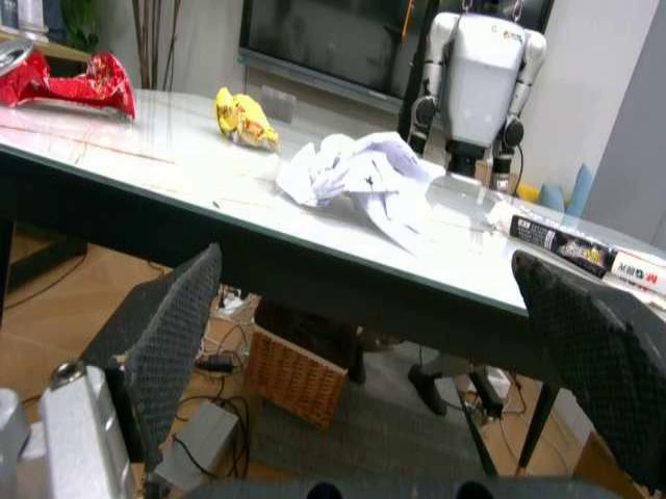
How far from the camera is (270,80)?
2.514m

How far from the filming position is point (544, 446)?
1500mm

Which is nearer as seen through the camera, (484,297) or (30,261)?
(484,297)

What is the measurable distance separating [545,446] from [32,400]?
1976 millimetres

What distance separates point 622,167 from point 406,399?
4.517 ft

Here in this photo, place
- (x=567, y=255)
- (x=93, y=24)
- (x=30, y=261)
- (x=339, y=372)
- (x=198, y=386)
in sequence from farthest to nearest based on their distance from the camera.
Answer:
(x=93, y=24) → (x=30, y=261) → (x=198, y=386) → (x=339, y=372) → (x=567, y=255)

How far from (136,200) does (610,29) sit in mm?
3100

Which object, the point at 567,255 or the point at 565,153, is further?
the point at 565,153

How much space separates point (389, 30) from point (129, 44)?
1.925 m

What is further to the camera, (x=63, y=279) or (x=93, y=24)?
(x=93, y=24)

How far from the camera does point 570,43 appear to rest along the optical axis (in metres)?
2.311

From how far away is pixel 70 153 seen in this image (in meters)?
0.256

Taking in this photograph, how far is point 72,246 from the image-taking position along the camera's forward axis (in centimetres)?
163.7

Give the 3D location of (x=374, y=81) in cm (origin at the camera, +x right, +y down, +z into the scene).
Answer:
(30.8, -90.1, 238.6)

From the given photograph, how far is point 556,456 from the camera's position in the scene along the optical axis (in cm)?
147.1

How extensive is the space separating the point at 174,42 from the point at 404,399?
2392mm

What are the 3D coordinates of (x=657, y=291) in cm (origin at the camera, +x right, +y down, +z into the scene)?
(32.4, 3.1, 33.0)

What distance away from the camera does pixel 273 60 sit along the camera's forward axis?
7.706 feet

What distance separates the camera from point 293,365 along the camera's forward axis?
103.7 centimetres

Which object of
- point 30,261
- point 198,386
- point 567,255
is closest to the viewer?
point 567,255

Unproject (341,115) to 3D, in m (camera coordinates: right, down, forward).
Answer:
(0.084, -0.770, 2.563)

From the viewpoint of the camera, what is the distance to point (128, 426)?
0.071 meters

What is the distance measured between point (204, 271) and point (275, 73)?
8.163ft
